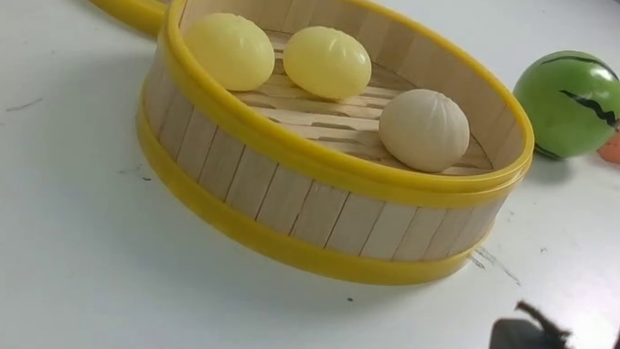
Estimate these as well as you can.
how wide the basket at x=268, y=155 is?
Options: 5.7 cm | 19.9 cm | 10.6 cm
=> 19.9 cm
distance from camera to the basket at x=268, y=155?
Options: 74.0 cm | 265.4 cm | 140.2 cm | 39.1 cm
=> 39.1 cm
